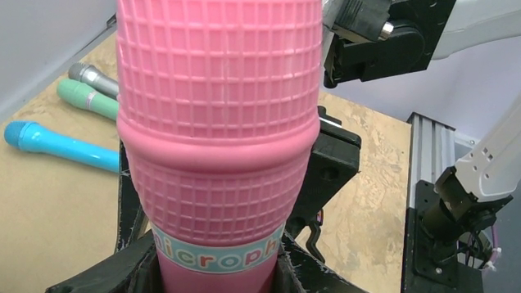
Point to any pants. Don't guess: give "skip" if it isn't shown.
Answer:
skip
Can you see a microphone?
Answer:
Yes.
